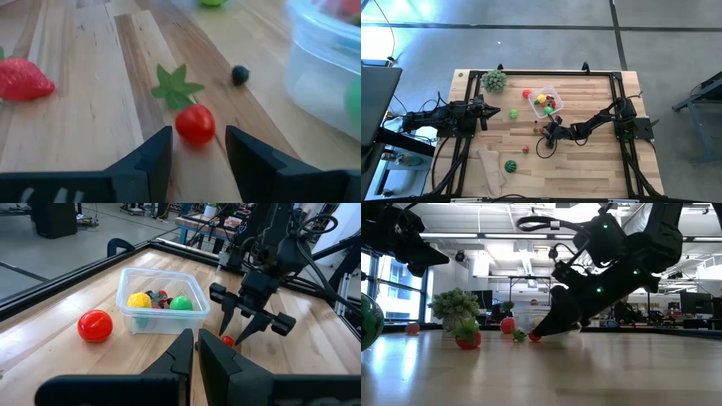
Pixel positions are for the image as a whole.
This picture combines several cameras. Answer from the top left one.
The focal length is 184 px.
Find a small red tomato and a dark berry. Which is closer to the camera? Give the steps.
Small red tomato: at (195, 124), depth ≈ 10.5 cm
Dark berry: at (240, 74), depth ≈ 14.3 cm
Comparison: 10.5 < 14.3
Answer: small red tomato
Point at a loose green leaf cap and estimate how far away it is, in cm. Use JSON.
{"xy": [177, 88], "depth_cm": 14.4}
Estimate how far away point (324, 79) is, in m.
0.109
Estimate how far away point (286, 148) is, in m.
0.113
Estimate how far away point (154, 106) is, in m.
0.135
